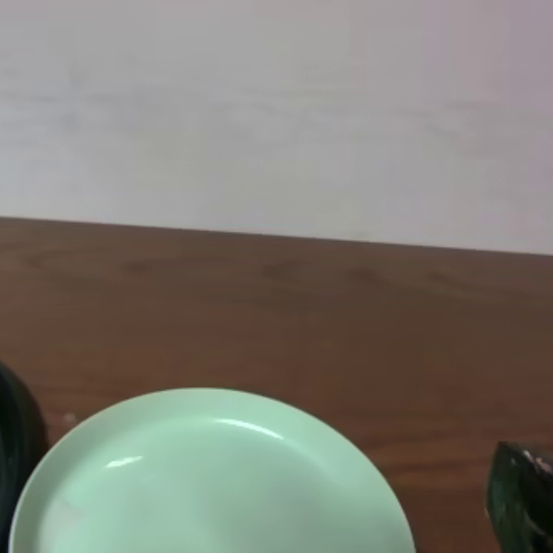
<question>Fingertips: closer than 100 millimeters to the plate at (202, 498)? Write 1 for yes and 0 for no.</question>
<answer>0</answer>
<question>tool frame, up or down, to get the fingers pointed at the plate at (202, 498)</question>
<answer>down</answer>
